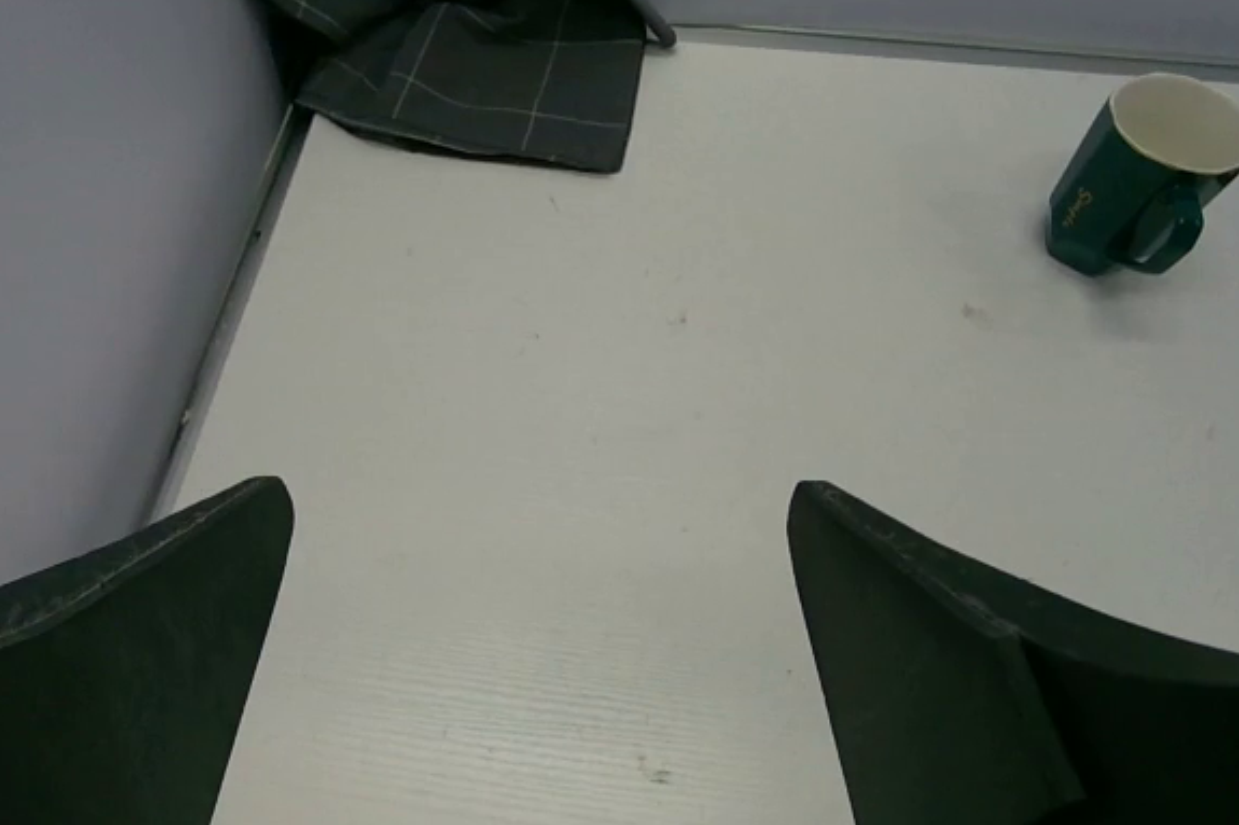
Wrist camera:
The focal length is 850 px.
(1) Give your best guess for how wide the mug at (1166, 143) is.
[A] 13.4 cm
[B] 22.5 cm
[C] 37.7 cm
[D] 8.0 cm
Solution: [D] 8.0 cm
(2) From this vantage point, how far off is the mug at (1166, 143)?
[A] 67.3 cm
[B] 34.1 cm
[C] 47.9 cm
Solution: [C] 47.9 cm
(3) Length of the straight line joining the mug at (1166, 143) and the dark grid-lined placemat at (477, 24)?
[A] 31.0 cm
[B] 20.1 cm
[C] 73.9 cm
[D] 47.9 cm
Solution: [D] 47.9 cm
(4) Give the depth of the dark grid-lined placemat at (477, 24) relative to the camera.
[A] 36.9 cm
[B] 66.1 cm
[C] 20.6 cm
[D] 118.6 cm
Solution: [B] 66.1 cm
